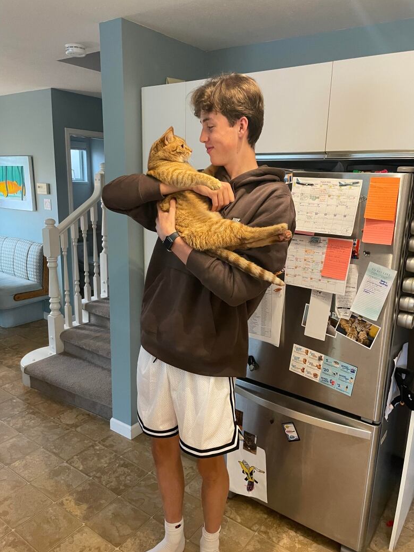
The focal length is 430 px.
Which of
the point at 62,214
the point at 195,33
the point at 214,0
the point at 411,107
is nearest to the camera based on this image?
the point at 411,107

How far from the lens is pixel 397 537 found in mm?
1810

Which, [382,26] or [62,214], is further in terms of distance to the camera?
[62,214]

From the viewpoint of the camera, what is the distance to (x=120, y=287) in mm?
2400

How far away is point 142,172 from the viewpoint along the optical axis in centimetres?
229

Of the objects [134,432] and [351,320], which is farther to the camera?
[134,432]

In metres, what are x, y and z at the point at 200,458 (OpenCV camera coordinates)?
(-0.02, 0.59, 1.39)

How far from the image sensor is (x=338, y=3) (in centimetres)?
187

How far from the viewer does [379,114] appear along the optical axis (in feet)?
5.27

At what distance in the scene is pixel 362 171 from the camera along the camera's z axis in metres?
1.75

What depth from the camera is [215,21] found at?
6.94 feet

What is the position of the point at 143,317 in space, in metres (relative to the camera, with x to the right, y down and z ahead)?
(-0.21, 0.14, 1.41)

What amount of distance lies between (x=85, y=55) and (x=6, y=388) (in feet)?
7.84

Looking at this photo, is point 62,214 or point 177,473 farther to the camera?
point 62,214

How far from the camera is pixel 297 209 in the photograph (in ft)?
5.31

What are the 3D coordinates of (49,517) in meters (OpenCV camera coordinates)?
(-0.71, 1.09, 1.94)

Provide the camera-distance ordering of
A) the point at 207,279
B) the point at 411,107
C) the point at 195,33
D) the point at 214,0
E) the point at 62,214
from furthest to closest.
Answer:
the point at 62,214, the point at 195,33, the point at 214,0, the point at 411,107, the point at 207,279

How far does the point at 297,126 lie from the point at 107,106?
102cm

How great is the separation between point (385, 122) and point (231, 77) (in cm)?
70

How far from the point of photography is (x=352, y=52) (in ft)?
7.03

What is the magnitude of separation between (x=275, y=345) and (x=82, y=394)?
161cm

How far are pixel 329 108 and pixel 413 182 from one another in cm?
47

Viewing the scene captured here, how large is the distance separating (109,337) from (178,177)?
2255 mm
